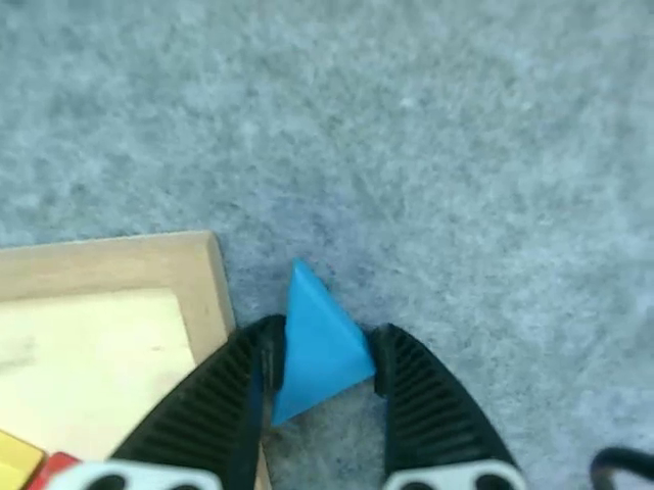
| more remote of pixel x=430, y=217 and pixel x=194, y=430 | pixel x=430, y=217 |
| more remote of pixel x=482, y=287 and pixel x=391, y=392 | pixel x=482, y=287 |
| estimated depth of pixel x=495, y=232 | 126 millimetres |
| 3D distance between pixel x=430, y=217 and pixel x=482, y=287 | 26 millimetres |
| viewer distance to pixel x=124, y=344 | 133 millimetres |
